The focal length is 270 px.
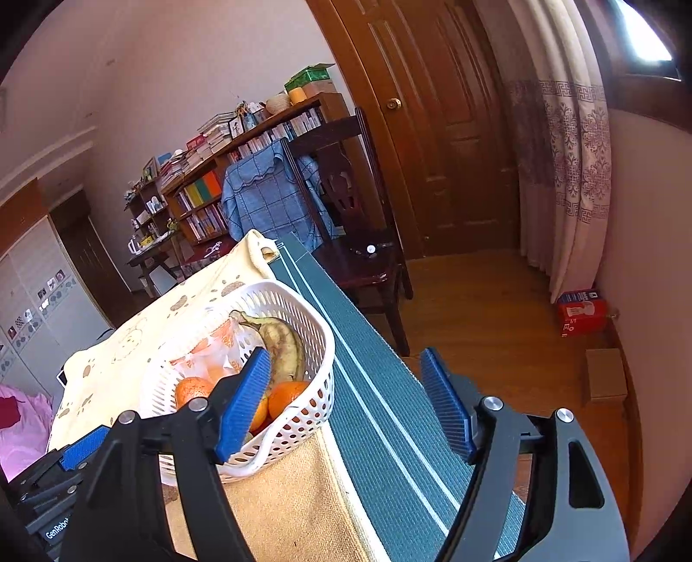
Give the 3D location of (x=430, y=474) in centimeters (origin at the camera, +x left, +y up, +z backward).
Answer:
(-5.6, -12.1, -13.0)

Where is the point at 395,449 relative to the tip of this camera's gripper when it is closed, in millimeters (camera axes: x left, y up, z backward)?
(-35, -76, -24)

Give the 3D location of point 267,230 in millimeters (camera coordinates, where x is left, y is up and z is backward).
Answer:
(403, 288, -1375)

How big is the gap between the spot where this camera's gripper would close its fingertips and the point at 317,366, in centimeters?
8.9

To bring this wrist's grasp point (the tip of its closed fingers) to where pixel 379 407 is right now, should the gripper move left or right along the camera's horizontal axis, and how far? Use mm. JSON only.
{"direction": "right", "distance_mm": 27}

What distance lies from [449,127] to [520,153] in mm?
404

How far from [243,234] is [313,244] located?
1.551 feet

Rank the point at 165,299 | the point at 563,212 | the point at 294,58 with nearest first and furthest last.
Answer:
1. the point at 165,299
2. the point at 563,212
3. the point at 294,58

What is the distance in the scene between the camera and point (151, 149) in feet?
6.01

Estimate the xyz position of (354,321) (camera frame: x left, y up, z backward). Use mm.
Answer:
(-12, -39, -275)

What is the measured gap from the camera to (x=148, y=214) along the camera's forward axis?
91.22 inches

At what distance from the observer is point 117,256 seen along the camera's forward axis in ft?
11.87

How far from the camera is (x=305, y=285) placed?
0.37 m

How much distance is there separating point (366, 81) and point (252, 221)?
38.75 inches

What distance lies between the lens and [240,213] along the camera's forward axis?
1379mm

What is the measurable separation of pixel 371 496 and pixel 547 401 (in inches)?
34.19

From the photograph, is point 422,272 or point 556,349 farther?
point 422,272

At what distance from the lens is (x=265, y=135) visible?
4.238 feet

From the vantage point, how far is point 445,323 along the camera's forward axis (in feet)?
3.69

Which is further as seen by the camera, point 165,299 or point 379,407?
point 165,299

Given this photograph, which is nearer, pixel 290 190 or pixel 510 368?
pixel 510 368

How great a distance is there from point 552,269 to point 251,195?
1490 millimetres

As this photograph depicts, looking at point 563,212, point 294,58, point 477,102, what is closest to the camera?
point 563,212

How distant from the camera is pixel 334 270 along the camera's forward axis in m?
1.03

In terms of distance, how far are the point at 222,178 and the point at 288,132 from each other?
657 millimetres

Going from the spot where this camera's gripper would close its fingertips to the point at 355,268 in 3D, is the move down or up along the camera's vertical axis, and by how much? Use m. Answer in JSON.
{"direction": "up", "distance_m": 0.094}

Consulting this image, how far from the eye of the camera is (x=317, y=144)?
1048 millimetres
